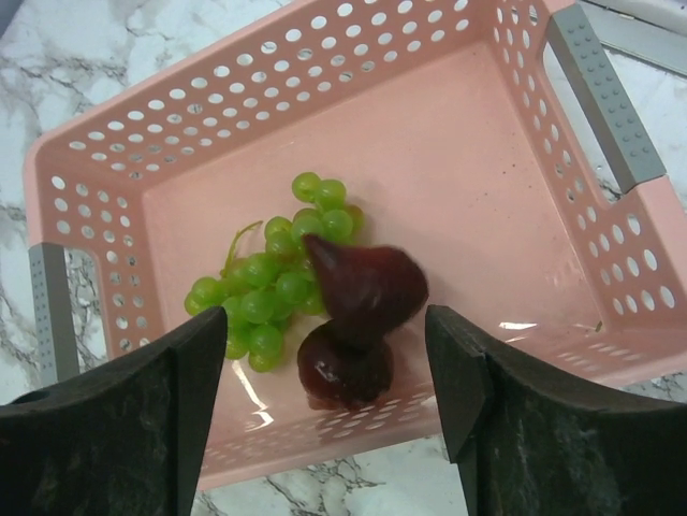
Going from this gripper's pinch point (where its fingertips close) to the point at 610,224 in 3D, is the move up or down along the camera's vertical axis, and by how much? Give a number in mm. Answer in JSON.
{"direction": "up", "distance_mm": 34}

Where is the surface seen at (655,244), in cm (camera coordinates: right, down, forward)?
(11.3, -0.6, 15.3)

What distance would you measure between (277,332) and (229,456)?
0.069 m

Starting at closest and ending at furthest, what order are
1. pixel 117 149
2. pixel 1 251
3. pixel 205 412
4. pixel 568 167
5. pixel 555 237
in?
pixel 205 412 → pixel 568 167 → pixel 555 237 → pixel 117 149 → pixel 1 251

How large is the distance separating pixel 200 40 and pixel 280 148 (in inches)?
4.97

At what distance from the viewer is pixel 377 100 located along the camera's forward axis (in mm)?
277

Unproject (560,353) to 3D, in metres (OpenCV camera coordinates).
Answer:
(0.108, 0.047, 0.210)

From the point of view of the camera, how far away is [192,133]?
0.273 metres

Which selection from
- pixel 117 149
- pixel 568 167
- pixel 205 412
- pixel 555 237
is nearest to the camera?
pixel 205 412

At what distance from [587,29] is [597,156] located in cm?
9.0

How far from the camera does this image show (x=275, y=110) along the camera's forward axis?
273 mm

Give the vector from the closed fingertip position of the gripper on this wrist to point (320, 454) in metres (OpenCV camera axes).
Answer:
(-0.003, 0.060, 0.022)

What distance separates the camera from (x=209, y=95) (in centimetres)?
24.6

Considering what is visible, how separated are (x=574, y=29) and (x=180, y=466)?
20.6cm

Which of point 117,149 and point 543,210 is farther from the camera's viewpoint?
point 117,149

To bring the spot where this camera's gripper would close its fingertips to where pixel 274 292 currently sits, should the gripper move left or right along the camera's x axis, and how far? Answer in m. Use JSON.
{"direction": "left", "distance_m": 0.033}

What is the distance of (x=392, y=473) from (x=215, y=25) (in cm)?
34.5

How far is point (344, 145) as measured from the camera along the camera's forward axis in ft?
0.918

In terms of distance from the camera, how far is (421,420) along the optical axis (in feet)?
0.545

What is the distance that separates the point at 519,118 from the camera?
249 millimetres

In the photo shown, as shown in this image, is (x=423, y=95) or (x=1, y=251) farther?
(x=1, y=251)

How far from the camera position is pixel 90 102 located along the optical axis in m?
0.356

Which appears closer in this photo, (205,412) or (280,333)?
(205,412)

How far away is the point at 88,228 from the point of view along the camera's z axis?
266 mm

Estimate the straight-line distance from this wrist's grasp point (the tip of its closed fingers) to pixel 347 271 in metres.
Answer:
0.043

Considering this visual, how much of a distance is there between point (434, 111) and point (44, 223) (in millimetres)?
240

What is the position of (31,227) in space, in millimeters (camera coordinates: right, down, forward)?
(-179, -18, 238)
